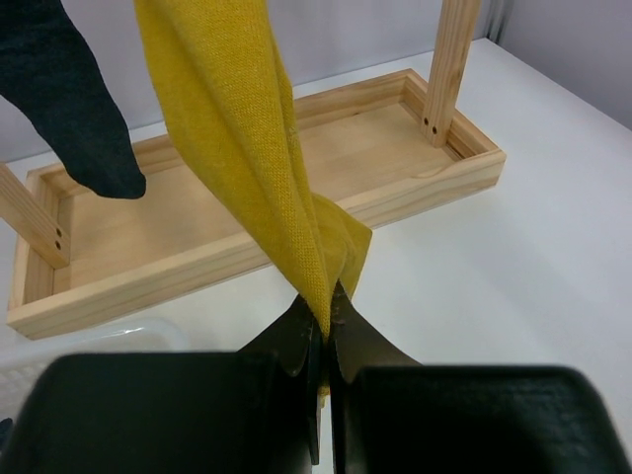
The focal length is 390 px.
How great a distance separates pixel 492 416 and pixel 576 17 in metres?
0.812

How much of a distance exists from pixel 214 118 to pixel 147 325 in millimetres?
234

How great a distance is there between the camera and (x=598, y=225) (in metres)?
0.453

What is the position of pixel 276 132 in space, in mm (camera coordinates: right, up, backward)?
(-11, 26, -96)

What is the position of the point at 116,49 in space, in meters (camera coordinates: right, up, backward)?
(-0.308, 0.282, -0.573)

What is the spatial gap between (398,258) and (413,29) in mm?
518

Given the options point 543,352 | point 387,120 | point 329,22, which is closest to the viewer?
point 543,352

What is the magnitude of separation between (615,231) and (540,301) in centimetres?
14.8

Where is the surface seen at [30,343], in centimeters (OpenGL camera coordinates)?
(-21.7, -7.9, -28.5)

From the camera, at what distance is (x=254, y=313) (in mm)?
408

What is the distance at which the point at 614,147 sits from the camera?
53.9 centimetres

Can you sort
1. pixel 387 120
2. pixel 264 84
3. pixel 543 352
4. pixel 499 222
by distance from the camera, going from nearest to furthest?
1. pixel 264 84
2. pixel 543 352
3. pixel 499 222
4. pixel 387 120

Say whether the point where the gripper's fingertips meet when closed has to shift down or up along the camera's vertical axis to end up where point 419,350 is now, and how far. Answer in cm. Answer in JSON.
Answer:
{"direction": "down", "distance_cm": 8.9}

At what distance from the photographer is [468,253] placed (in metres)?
0.440

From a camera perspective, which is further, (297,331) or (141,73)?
(141,73)

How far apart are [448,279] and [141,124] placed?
57.1 centimetres

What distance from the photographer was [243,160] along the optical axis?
0.341ft

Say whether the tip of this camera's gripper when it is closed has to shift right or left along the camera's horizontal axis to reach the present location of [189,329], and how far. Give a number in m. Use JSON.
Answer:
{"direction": "left", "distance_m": 0.138}

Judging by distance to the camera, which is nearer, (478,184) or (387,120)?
(478,184)

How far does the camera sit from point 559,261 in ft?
1.396

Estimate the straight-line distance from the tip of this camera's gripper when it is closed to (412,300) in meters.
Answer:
0.278

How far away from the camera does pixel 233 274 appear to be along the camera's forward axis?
1.422 ft

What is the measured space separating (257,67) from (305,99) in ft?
1.655

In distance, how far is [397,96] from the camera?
0.618m

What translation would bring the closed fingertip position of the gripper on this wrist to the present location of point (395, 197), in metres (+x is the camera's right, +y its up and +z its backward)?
(0.084, 0.066, -0.293)

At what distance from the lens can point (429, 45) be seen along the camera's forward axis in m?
0.769
